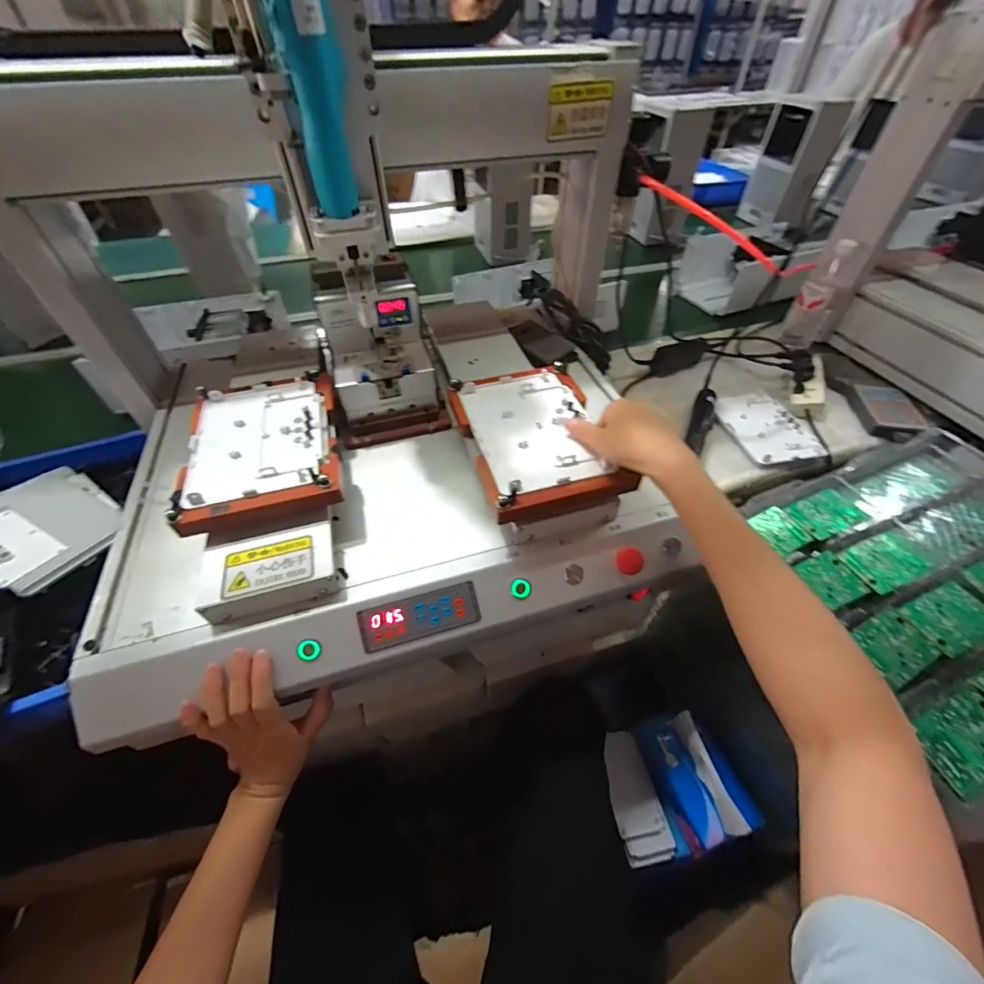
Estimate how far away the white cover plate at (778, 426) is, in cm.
79.9
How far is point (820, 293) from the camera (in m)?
0.848
